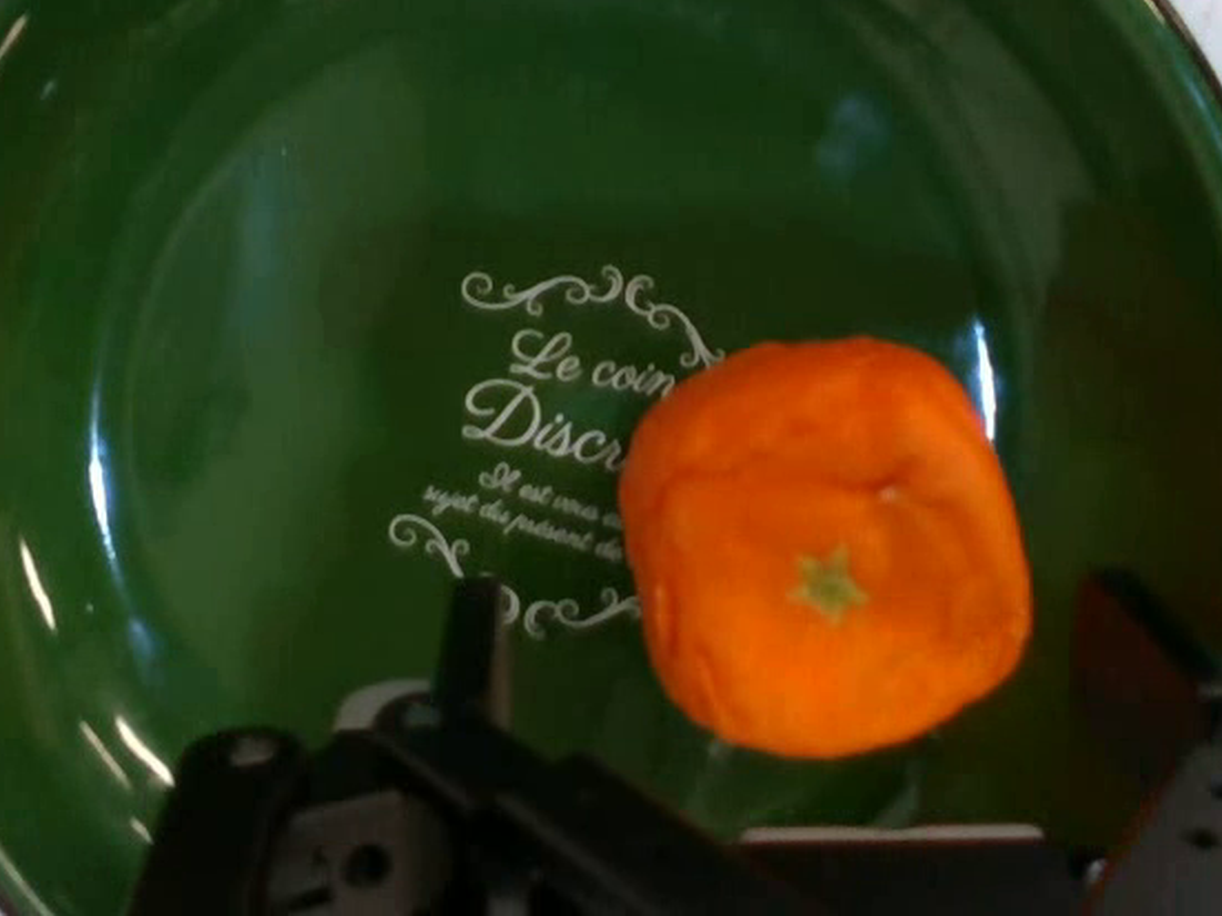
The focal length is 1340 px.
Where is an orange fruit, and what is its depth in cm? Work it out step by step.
Pixel: (826, 546)
Opposite edges: (779, 343), (871, 752)
Apparent size = sqrt((871 - 779)^2 + (752 - 343)^2) = 419 px
True size: about 6.0 cm
Depth = focal length * true size / apparent size = 1340 * 6.0 / 419 = 19.2 cm
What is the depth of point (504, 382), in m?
0.234
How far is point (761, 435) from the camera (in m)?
0.193
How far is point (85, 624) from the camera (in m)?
0.238
